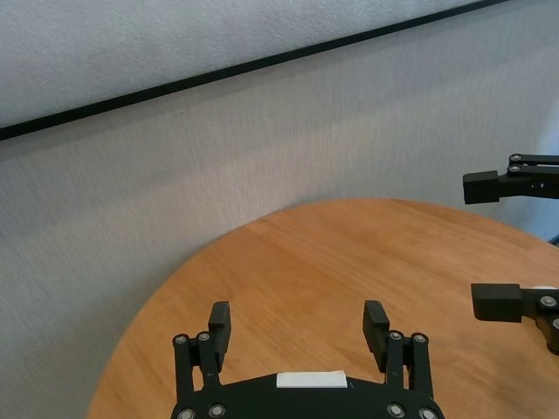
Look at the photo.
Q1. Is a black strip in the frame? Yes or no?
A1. yes

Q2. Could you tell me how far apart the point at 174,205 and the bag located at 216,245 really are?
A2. No bag in view, so I can't say.

